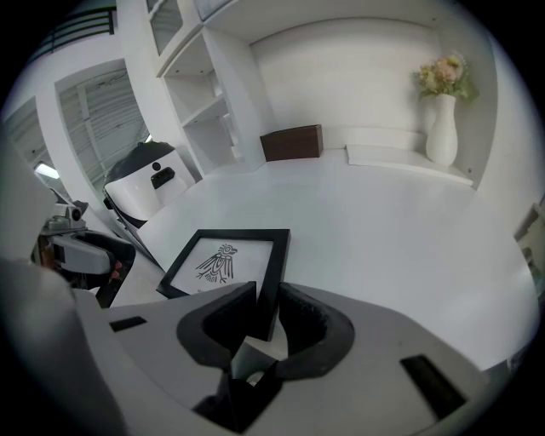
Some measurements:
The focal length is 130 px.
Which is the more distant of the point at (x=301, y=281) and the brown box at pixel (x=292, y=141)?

The brown box at pixel (x=292, y=141)

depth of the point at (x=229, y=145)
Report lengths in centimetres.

62.3 centimetres

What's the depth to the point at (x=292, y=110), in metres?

0.416 metres

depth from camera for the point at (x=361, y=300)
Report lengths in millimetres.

89 millimetres

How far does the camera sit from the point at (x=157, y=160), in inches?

22.6 inches

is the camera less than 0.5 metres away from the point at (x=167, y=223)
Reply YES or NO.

YES

